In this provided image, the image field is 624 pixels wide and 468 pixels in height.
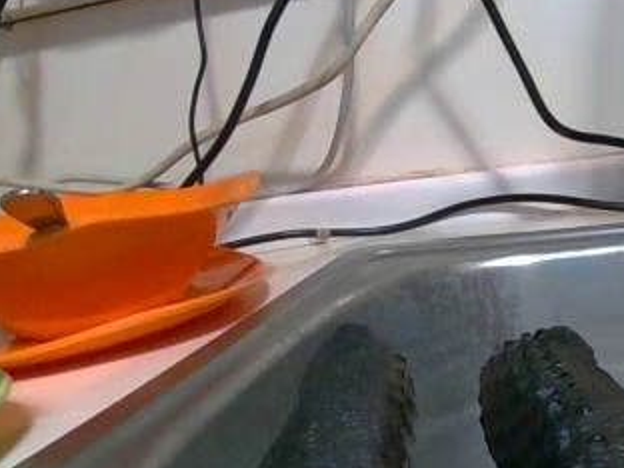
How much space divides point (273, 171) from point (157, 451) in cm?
37.6

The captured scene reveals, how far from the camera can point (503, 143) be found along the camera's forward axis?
552 mm

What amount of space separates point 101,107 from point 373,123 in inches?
8.75

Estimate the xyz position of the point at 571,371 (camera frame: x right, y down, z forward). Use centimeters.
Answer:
(2.8, 1.5, 8.2)

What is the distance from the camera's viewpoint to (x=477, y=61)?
1.803 ft

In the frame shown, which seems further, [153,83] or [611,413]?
[153,83]

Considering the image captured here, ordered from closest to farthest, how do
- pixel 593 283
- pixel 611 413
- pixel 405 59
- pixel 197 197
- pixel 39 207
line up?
pixel 611 413 < pixel 39 207 < pixel 593 283 < pixel 197 197 < pixel 405 59

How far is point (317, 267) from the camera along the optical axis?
496 mm

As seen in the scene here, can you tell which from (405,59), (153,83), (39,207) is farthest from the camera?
(153,83)

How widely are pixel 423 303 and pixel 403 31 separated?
216mm

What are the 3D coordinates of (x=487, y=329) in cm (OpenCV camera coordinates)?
(10.1, 5.4, 44.6)

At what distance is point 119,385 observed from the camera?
0.336 m

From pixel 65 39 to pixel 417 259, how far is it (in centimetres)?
35.8

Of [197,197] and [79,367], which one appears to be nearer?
[79,367]

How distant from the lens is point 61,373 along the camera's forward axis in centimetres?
36.5

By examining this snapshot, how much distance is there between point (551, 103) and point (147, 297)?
0.989 feet

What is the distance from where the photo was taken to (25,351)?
1.190 ft

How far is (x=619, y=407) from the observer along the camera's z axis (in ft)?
0.244

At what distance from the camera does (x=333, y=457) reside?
0.229 ft

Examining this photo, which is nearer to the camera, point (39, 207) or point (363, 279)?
point (39, 207)

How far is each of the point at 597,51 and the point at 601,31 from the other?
0.013m

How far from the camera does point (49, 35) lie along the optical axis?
665 millimetres

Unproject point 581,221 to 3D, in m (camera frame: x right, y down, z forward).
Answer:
(0.176, -0.009, 0.504)
